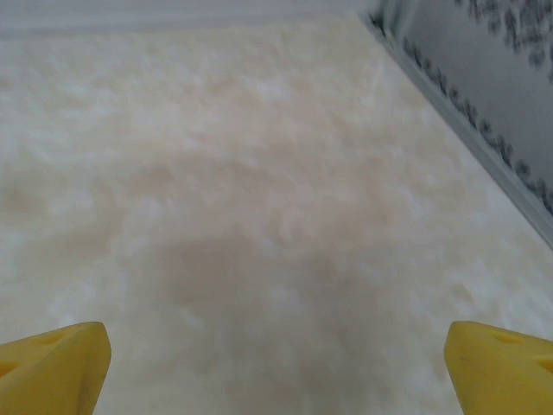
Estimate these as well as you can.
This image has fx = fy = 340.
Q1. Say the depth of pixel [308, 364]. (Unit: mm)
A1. The camera is 175mm from pixel [308, 364].

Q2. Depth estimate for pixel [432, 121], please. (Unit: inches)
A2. Pixel [432, 121] sits about 11.9in away.

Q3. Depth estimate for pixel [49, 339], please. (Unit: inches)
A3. 3.2in or so.

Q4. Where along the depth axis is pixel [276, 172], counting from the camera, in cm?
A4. Roughly 25.2cm.

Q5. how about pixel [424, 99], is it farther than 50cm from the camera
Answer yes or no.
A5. no

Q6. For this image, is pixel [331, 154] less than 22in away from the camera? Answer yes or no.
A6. yes

